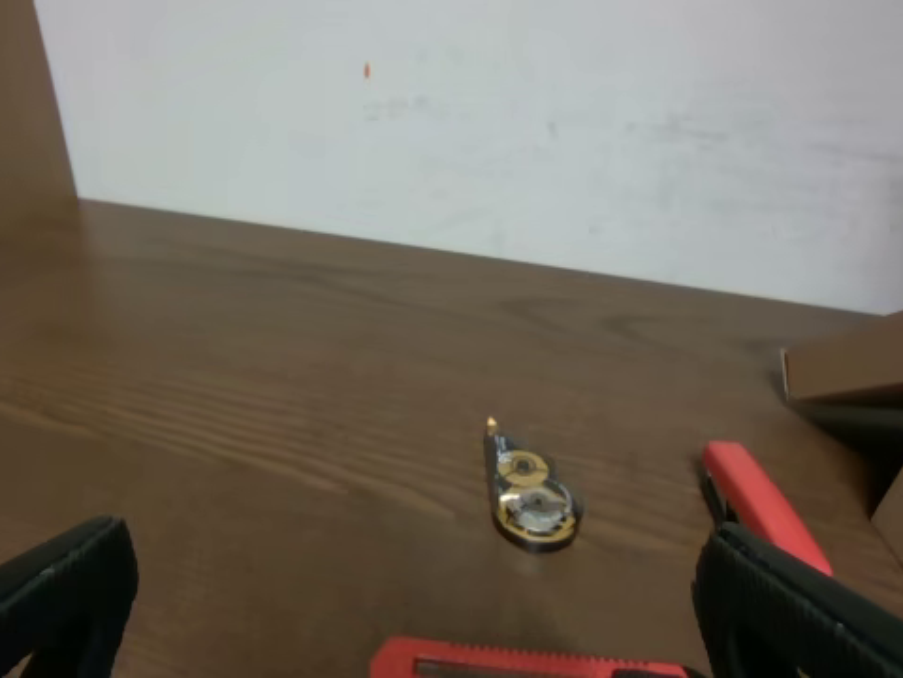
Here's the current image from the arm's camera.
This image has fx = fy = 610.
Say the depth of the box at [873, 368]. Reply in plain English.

That's 340 mm.

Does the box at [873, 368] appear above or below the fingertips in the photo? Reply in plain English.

The box at [873, 368] appears above the fingertips in the photo.

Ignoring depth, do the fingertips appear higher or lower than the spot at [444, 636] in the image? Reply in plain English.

In the image, the fingertips appear higher than the spot at [444, 636].

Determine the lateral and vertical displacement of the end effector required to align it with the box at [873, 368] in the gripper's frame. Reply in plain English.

The gripper should go 259 mm to the right and 91 mm down.

